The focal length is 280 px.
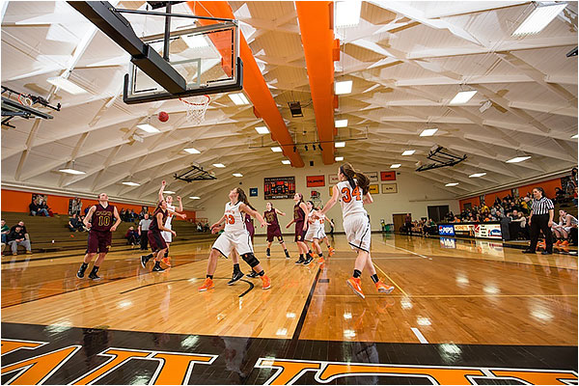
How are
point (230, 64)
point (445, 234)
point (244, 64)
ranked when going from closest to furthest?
1. point (230, 64)
2. point (244, 64)
3. point (445, 234)

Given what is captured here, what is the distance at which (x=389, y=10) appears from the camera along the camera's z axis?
698cm

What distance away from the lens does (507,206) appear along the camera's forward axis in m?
16.0

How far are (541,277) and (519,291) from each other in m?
1.28

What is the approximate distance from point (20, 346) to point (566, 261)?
28.7 ft

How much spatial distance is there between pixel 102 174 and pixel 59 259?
332 inches

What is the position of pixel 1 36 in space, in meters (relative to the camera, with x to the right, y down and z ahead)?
(-7.25, -3.95, 7.00)

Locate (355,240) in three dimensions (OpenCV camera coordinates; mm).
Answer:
(872, 630, 3668)

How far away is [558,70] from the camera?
8.49 m

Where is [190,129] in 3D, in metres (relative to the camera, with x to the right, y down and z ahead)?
(-5.39, -3.45, 15.16)

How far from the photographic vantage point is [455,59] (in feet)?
29.9

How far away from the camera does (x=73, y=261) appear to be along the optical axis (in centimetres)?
887

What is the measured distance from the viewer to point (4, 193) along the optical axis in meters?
13.4

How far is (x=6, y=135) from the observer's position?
1111cm

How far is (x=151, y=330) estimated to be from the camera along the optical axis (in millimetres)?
2582

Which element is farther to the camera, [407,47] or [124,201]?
[124,201]

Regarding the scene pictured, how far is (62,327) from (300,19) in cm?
684

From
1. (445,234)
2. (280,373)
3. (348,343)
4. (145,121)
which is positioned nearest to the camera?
(280,373)

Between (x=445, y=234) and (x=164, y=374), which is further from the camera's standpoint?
(x=445, y=234)

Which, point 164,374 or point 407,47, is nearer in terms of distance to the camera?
point 164,374

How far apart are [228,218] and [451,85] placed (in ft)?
34.5

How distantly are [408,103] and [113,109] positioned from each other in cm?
1255

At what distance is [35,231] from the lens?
1291cm
